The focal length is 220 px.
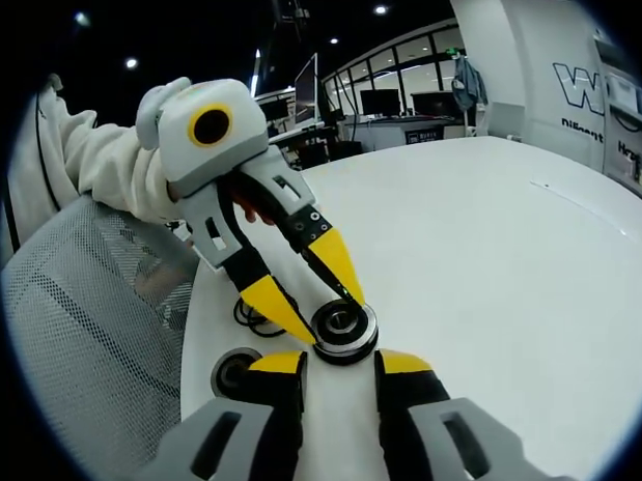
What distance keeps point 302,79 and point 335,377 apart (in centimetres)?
88.7

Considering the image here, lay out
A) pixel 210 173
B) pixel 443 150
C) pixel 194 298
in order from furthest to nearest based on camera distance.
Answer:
1. pixel 443 150
2. pixel 194 298
3. pixel 210 173

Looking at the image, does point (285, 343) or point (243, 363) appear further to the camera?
point (285, 343)

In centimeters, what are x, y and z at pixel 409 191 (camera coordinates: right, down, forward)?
(13.4, -7.6, 31.1)

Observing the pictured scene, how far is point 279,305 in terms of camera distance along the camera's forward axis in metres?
0.113

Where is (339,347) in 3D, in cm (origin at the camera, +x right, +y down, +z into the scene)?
(1.0, 5.9, 11.1)

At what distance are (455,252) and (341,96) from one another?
567.2 centimetres

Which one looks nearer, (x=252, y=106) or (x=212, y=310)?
(x=252, y=106)

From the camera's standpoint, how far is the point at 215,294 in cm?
20.6

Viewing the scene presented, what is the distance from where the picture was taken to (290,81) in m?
4.531

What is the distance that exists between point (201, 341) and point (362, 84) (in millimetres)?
5663

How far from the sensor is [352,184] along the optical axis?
1.273 feet

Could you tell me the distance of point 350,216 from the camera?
279 mm

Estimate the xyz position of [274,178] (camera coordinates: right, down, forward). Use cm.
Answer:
(-3.2, -4.2, 14.4)

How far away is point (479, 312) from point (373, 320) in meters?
0.078

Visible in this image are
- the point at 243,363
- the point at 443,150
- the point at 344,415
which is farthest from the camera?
the point at 443,150

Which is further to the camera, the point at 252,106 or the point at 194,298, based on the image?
the point at 194,298

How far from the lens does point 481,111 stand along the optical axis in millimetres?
1543

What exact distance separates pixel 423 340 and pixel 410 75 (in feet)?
15.030

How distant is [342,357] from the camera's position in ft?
0.361

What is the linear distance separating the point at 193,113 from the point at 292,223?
0.092 metres

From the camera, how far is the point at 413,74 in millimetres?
2926

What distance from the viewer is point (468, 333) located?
0.106 m
